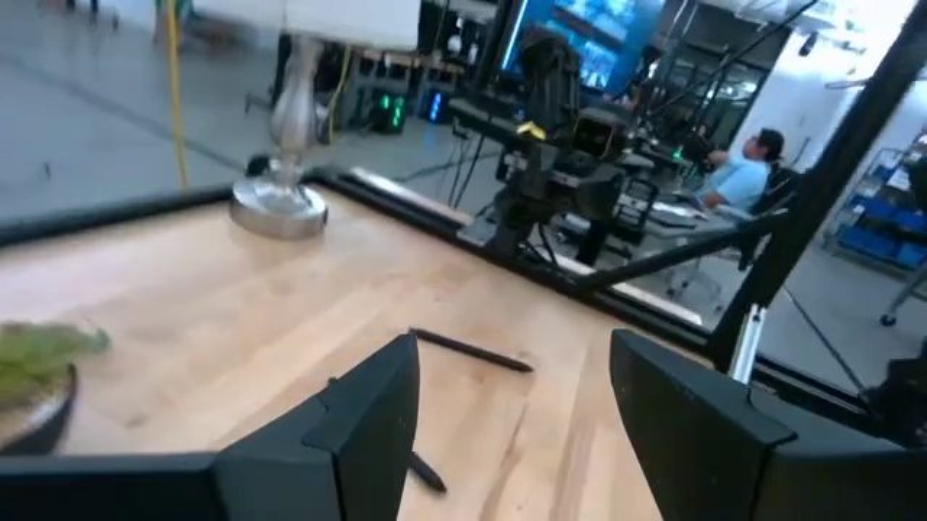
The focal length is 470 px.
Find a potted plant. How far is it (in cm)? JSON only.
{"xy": [44, 348], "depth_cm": 25.7}
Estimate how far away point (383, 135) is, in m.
5.307
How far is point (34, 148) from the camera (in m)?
2.653
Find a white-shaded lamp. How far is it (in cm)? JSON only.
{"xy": [278, 209], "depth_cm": 62.8}
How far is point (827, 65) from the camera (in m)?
4.252
